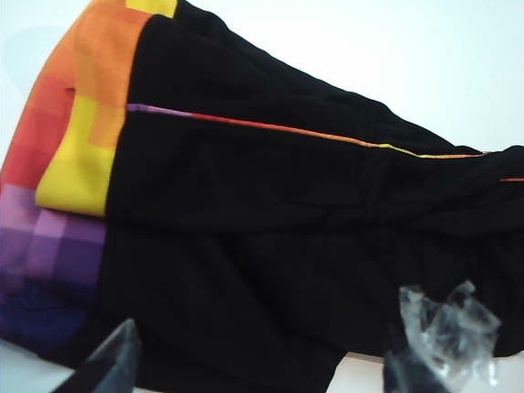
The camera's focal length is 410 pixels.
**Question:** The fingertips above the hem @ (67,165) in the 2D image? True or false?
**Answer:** False

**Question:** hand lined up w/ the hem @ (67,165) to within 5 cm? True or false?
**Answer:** False

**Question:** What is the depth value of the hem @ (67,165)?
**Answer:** 20.2 cm

